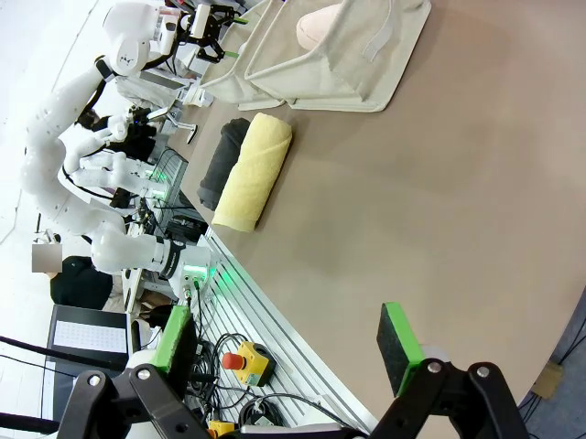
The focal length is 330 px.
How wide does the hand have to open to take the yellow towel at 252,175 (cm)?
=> 8.0 centimeters
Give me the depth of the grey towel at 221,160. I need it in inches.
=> 27.3 inches
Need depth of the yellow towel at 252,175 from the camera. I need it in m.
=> 0.566 meters
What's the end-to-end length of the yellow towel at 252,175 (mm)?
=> 210 millimeters
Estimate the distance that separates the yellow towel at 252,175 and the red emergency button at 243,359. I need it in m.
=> 0.386 meters
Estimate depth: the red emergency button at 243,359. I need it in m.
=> 0.661 meters
